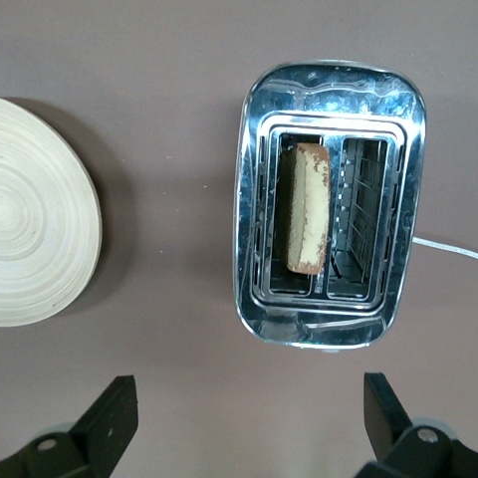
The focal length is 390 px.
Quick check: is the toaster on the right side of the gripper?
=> Yes
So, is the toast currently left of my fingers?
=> No
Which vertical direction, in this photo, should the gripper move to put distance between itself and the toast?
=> down
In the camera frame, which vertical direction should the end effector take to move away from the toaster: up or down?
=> down
